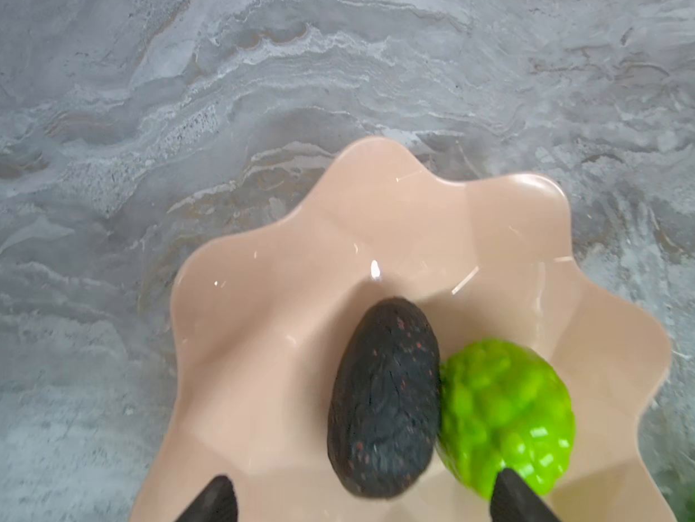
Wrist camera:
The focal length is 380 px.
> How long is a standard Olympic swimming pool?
50 metres
> The surface at (363, 452) is how far from the camera in mm? Tell me briefly.
Estimated at 162 mm.
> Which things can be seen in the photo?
A peach-pink bowl, a dark oval object, a bumpy green object, a grey marbled surface and two dark gripper tips are in view.
> Tell me the distance from the viewpoint to the black avocado @ (383, 396). (Unit: mm) Answer in a sentence.
Its depth is about 168 mm.
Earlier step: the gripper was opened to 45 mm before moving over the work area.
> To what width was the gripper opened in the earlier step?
45 mm
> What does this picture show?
It shows a wavy-edged peach-pink bowl on a grey marbled surface, holding a dark oval object and a bumpy bright green one, with dark gripper tips at the bottom edge.
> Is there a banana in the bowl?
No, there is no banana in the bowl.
